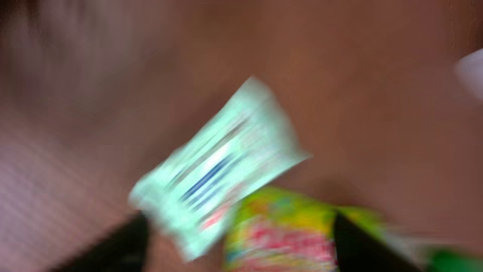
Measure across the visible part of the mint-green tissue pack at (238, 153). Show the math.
Real span ≈ 16.2 cm
Edge pixels: (160, 227), (282, 113)
Span in the image = √((282 - 160)² + (227 - 113)²) = 167 px
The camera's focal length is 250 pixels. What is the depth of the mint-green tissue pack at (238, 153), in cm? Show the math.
Depth = focal length × real span / span in the image = 250 × 16.2 / 167 = 24.3 cm
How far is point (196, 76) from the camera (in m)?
0.236
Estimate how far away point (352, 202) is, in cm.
27.4
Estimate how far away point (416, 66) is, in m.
0.304
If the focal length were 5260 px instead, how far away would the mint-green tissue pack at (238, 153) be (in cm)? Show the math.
Depth = focal length × real span / span in the image = 5260 × 16.2 / 167 = 510.3 cm
